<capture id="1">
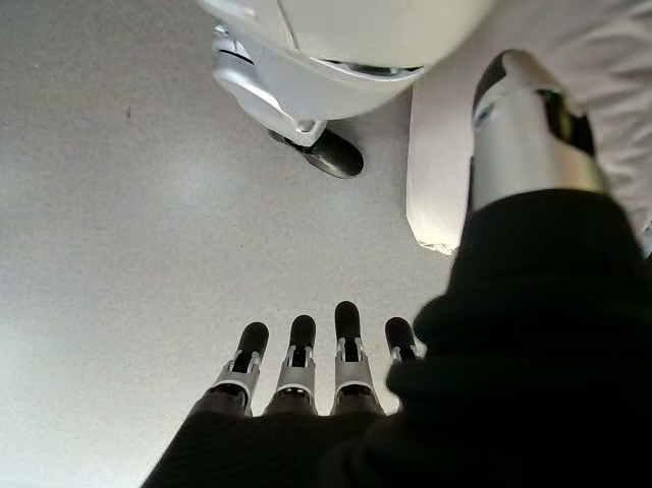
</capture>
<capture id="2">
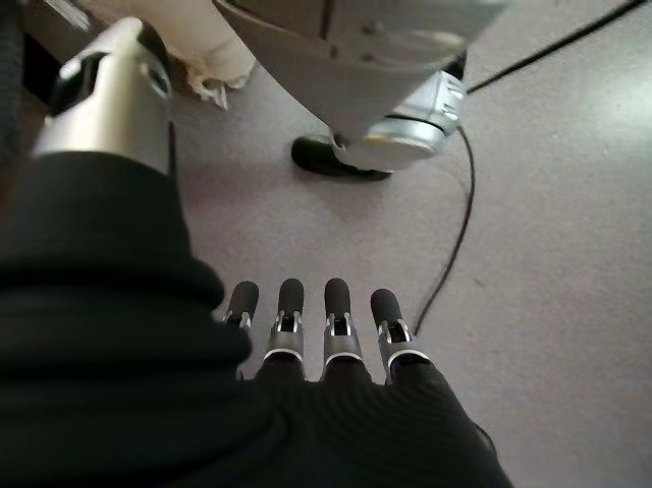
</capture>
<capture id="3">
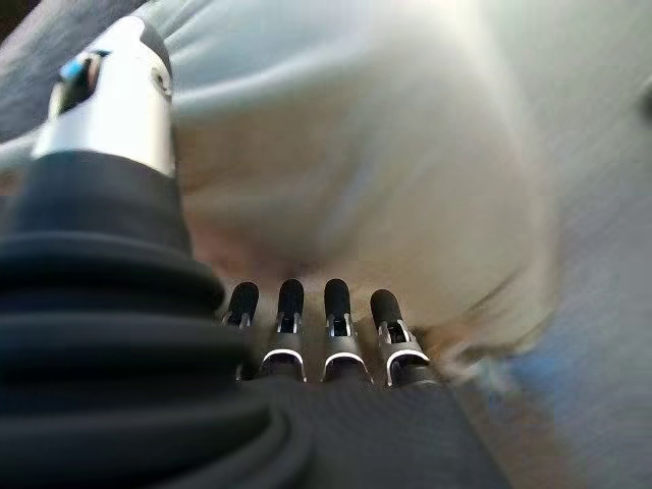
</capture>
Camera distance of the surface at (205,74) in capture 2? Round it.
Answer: The surface at (205,74) in capture 2 sits about 22in away.
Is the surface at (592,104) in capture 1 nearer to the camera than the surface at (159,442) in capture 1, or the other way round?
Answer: The surface at (592,104) in capture 1.
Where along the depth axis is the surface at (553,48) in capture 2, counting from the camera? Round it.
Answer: 20in from the camera.
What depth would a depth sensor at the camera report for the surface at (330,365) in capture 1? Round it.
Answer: 25in, roughly.
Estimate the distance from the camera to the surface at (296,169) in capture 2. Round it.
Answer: Depth: 23in.
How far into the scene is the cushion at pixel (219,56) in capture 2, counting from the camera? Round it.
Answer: About 20in from the camera.
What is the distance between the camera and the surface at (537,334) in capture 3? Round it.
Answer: 11in, roughly.
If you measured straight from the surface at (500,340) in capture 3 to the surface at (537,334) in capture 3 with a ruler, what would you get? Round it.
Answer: That's roughly 1in.
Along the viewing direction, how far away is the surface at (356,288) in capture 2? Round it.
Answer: Somewhere near 24in.
